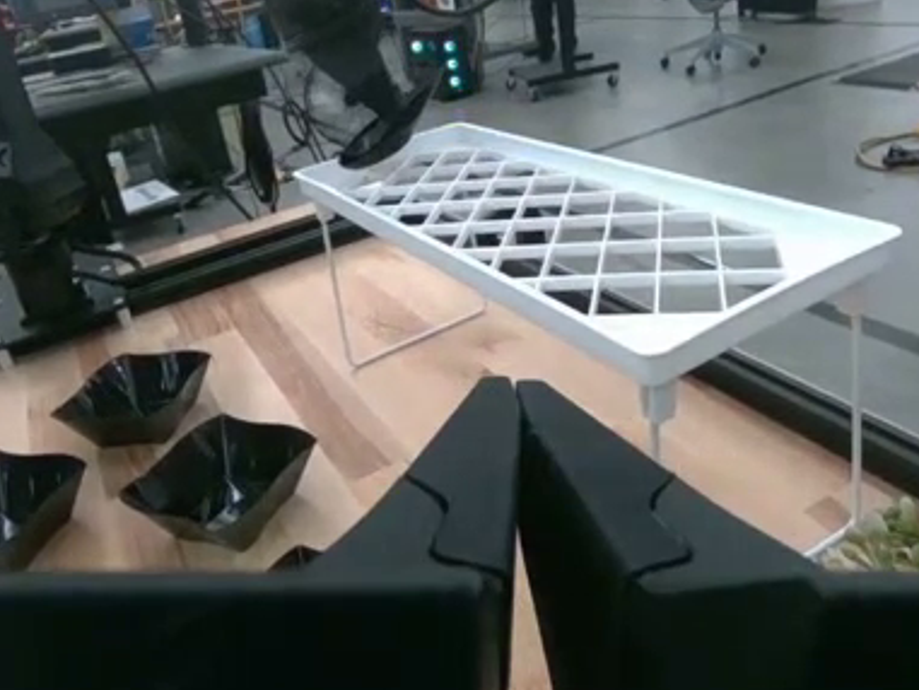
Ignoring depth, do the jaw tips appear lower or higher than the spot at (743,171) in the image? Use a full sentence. The jaw tips are lower in the image.
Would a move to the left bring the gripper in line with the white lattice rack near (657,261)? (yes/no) no
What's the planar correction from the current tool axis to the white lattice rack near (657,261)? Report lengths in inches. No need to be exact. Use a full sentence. To center the white lattice rack near (657,261) on the tool axis, the gripper moves 3 in to the right and 2 in down.
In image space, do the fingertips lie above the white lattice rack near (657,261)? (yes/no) No.
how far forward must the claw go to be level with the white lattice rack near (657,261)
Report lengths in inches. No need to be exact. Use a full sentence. Only counting the approach direction, the white lattice rack near (657,261) is forward of the fingertip plane by 8 in.
